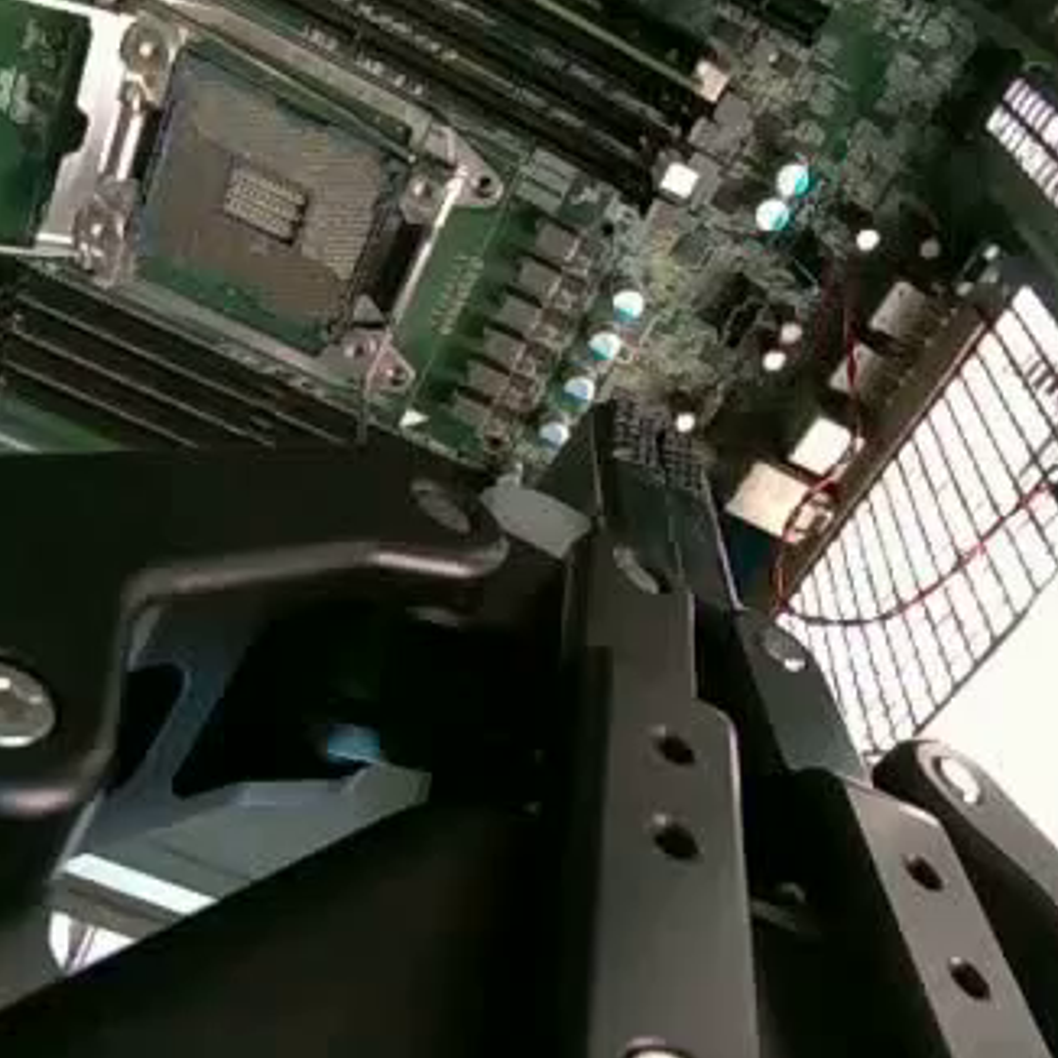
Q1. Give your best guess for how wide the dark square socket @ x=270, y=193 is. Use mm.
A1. 83 mm or so.

